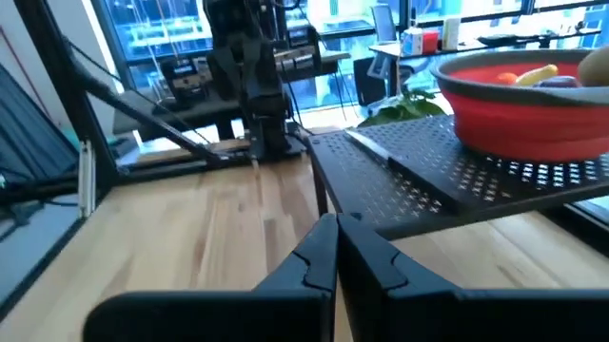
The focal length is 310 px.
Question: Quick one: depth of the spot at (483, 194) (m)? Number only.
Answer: 0.250

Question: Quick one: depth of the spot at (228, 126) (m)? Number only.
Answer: 0.963

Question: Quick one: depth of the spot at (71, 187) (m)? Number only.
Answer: 0.639

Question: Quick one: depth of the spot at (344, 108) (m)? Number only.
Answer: 3.603

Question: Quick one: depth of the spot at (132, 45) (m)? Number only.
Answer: 3.237

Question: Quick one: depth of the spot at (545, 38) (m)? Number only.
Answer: 2.303

